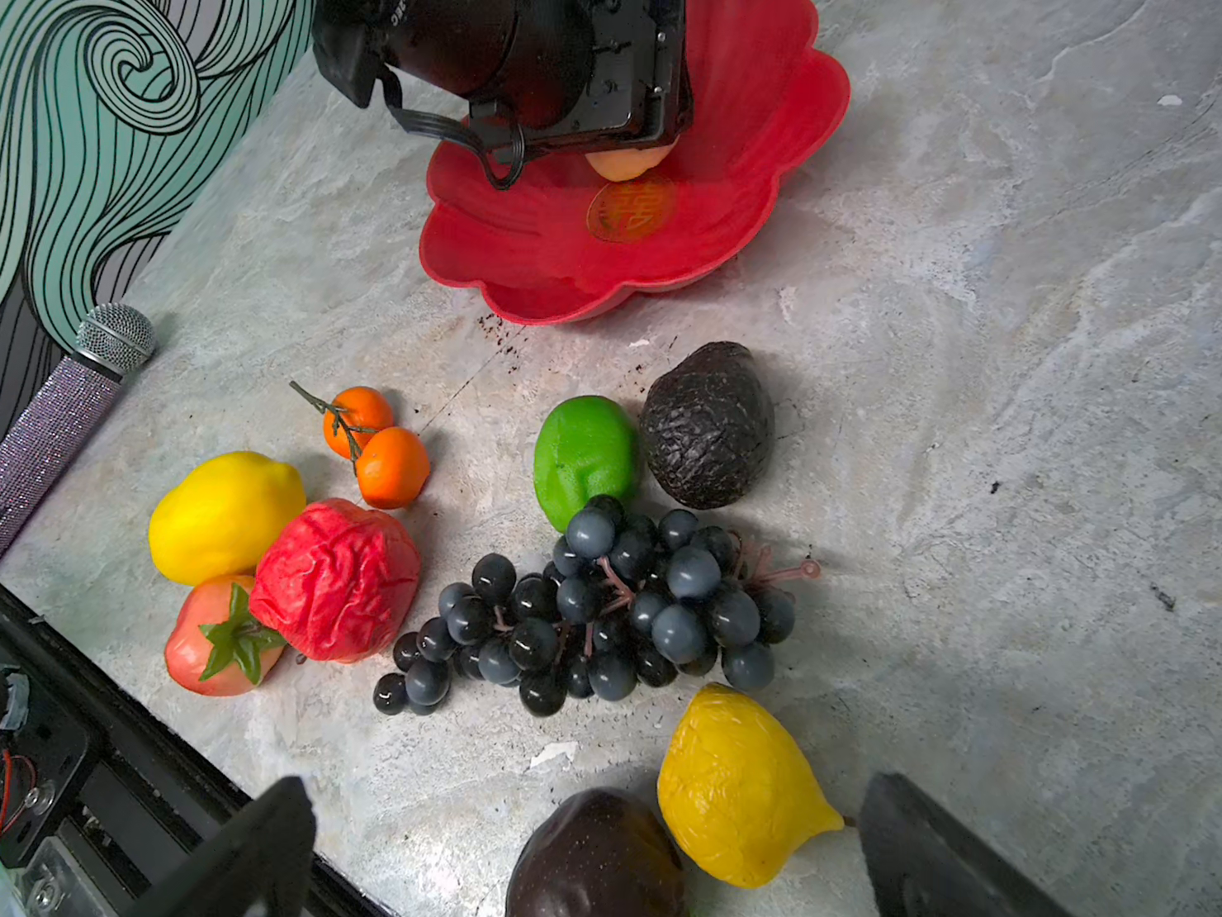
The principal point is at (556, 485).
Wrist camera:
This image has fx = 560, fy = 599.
Question: Determine the 3D coordinates of the dark round mangosteen in the camera frame, defined as x right, y down, z forward, and express them in cm.
Answer: 0.1, 11.1, 16.5

Question: What is the position of the wrinkled yellow lemon expressed in the camera frame? Axes: x right, y down, z forward. Answer in cm.
Answer: 4.5, 8.4, 16.8

